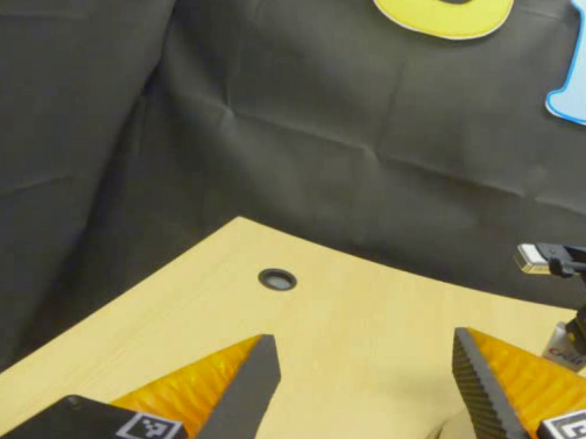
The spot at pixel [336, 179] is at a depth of 79 cm.
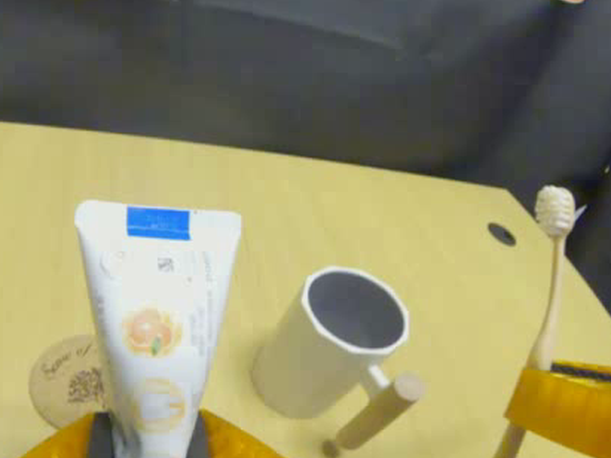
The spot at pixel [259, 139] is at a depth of 81 cm.
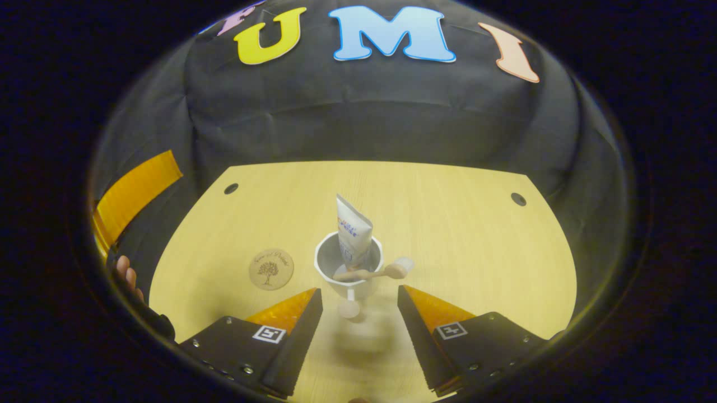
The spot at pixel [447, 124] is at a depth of 46 cm.
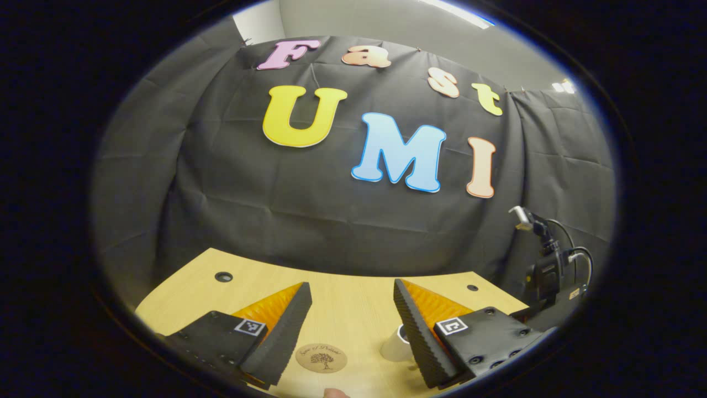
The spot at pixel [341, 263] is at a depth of 73 cm.
